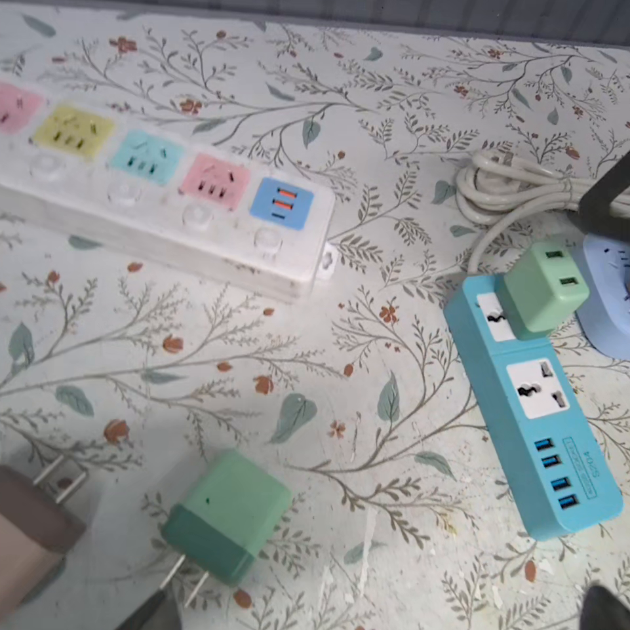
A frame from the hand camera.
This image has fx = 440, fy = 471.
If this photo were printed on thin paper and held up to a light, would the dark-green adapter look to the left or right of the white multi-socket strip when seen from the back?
left
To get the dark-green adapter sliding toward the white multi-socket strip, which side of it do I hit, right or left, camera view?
right
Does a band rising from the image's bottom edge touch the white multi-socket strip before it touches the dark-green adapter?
no
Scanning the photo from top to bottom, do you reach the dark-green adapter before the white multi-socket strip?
no
